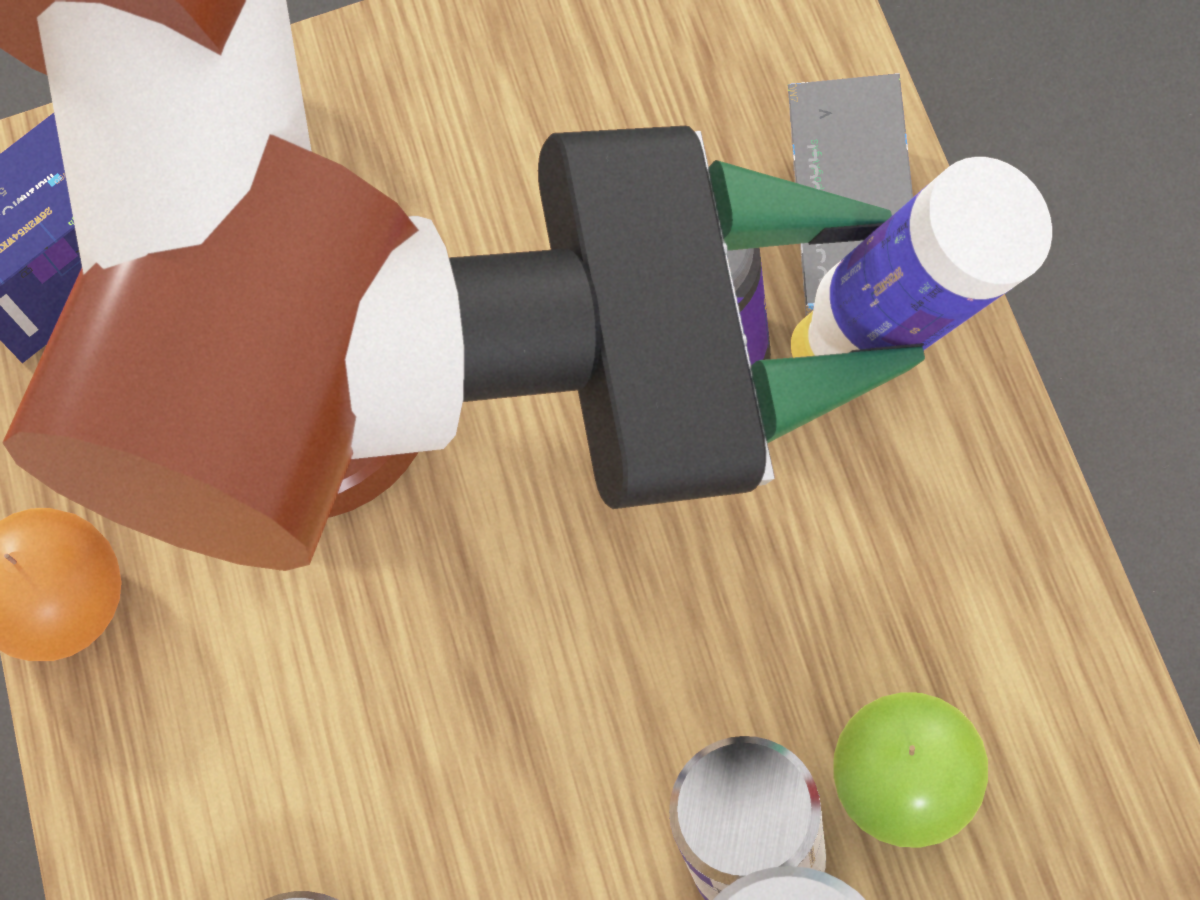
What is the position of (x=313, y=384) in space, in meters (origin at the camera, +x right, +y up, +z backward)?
(-0.088, 0.020, -0.613)

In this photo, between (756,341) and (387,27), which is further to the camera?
(387,27)

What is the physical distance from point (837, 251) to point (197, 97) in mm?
466

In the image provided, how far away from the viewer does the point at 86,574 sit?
3.320ft

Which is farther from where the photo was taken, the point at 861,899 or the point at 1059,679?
the point at 1059,679

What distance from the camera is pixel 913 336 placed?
2.342 feet

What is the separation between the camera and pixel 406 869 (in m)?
0.995

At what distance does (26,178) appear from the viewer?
42.91 inches

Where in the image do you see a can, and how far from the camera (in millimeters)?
(745, 812), 862 millimeters

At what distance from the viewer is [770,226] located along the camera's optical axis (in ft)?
2.333

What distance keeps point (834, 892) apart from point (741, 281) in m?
0.389

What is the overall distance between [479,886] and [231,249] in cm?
47.5

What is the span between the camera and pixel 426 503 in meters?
1.068

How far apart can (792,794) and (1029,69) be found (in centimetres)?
117.5

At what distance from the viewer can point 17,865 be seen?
5.603ft

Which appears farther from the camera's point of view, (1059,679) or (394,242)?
(1059,679)

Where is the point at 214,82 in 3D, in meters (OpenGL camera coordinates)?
(-0.118, 0.112, -0.607)

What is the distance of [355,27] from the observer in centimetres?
118.7
